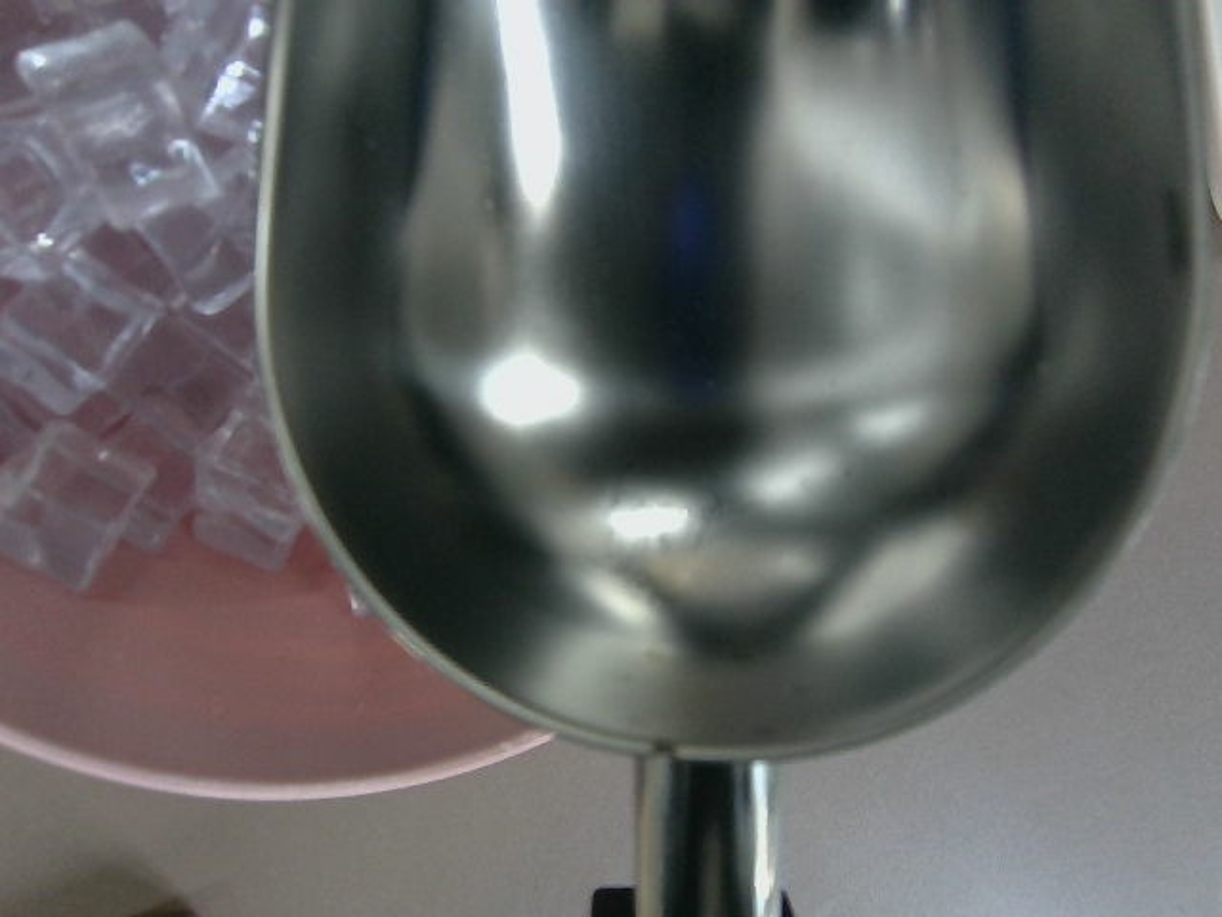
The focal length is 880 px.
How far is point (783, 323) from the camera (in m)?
0.124
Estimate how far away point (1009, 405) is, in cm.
12.3
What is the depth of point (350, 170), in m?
0.124
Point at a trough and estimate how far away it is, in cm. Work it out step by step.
Location: (726, 365)
Endpoints: (287, 458), (1167, 458)
Apparent size = 1167 - 287 = 880 px
Physical size ~ 12.0 cm
Depth = focal length * physical size / apparent size = 880 * 12.0 / 880 = 12.0 cm
